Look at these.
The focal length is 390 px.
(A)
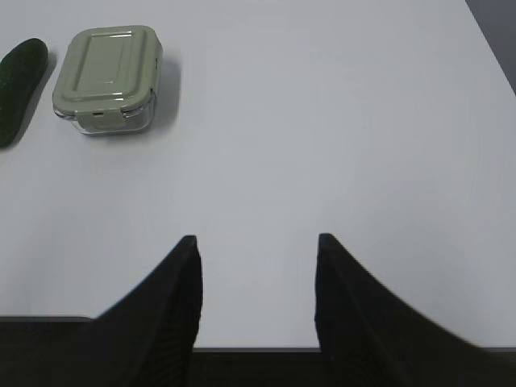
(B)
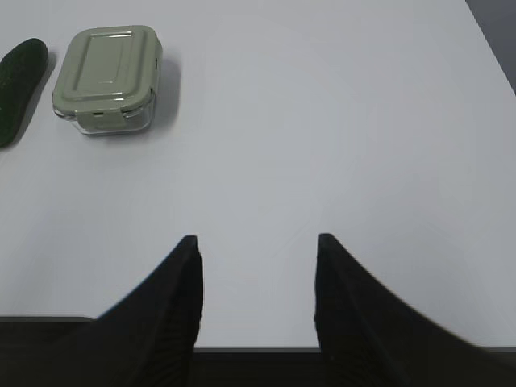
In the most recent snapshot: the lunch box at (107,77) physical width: 10 cm
